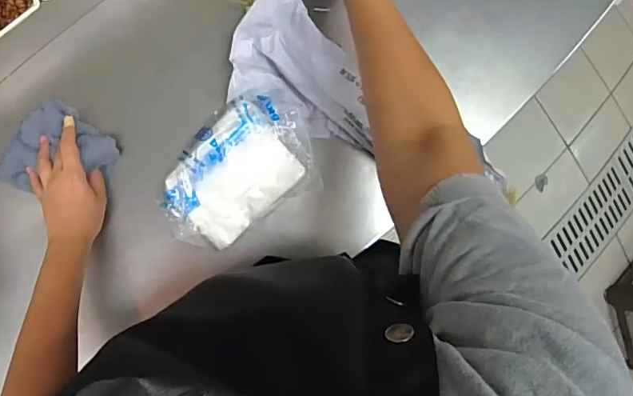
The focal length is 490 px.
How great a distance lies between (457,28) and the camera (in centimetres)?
60.8

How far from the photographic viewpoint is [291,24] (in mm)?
535

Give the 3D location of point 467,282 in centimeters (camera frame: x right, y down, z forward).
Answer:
(8.5, 4.5, 25.7)

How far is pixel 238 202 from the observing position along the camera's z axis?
0.54 metres

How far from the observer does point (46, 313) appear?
415 mm

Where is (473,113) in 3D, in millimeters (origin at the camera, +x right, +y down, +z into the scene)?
(205, -100, 599)

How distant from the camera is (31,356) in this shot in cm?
38.7

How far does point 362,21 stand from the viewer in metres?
0.45

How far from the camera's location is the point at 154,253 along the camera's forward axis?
1.797ft

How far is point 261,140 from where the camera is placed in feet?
1.76

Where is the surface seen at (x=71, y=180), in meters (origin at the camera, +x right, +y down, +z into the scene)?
(-0.267, -0.019, 0.492)

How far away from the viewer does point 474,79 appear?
23.79 inches
